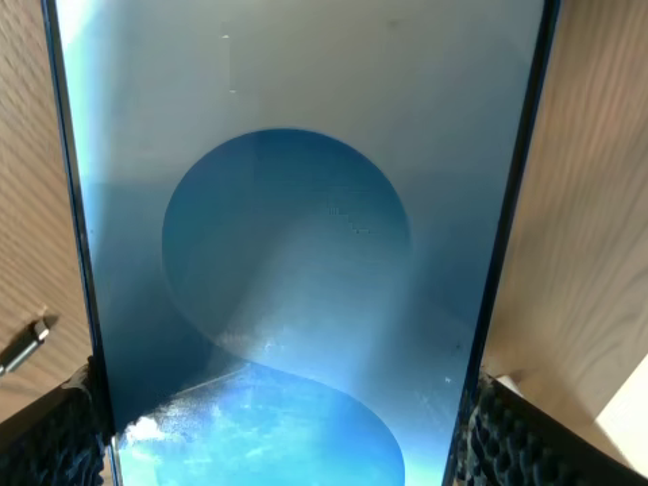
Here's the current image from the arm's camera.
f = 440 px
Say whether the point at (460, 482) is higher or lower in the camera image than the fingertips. lower
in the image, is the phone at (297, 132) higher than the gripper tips yes
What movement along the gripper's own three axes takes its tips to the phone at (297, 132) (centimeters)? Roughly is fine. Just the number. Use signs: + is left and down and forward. 0, -6, 0
